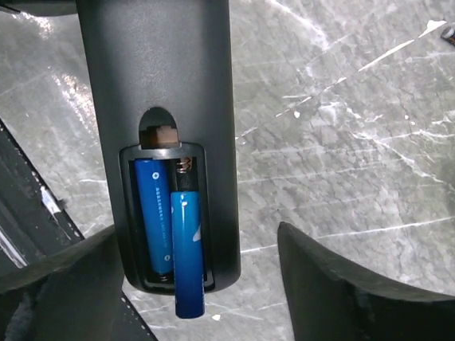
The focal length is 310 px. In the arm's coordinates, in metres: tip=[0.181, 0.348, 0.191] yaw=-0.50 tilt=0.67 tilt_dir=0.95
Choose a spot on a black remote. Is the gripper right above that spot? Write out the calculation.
Black remote: at (160, 72)
Where the gripper would land: (201, 228)
Error right in the picture ≈ -0.014 m
Error up in the picture ≈ 0.064 m
Picture right, in the arm's axes = (cos(yaw), sin(yaw)) = (cos(-0.50), sin(-0.50)) = (0.878, -0.479)
Picture up, in the arm's axes = (-sin(yaw), cos(yaw)) = (0.479, 0.878)
Move = error right × picture right + error up × picture up = -0.014 × (0.878, -0.479) + 0.064 × (0.479, 0.878) = (0.018, 0.063) m
Goal = tip + move = (0.181, 0.348) + (0.018, 0.063) = (0.199, 0.411) m
Distance to move = √(0.018² + 0.063²) = 0.066 m
Lined up (within 0.02 m)? 0.066 ≥ 0.02, so no
